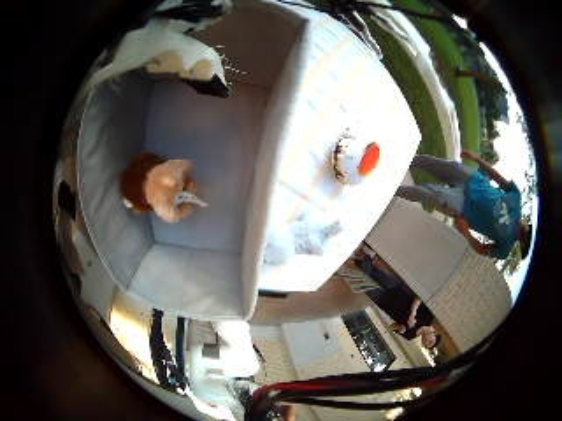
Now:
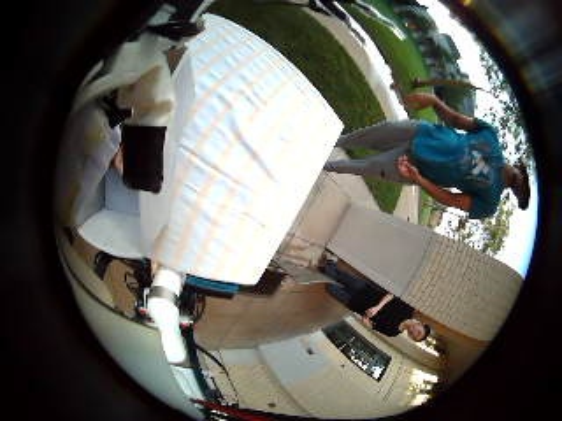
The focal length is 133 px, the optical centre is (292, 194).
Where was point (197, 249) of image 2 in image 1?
[272, 271]
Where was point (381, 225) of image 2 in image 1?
[424, 226]
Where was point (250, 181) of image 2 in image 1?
[336, 207]
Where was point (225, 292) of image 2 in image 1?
[282, 293]
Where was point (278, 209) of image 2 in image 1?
[354, 230]
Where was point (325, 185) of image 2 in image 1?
hidden
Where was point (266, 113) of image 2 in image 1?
[359, 126]
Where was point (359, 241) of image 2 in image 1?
[399, 239]
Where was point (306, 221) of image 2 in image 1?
hidden
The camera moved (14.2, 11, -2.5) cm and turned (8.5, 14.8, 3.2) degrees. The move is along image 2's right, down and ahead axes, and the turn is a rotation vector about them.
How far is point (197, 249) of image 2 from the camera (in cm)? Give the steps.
In image 1: (272, 271)
Lens distortion: too large to triangulate
Depth by eye ≈ 30.2 cm
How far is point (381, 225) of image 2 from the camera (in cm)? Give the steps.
In image 1: (424, 226)
Lens distortion: too large to triangulate
Depth by eye ≈ 141.2 cm
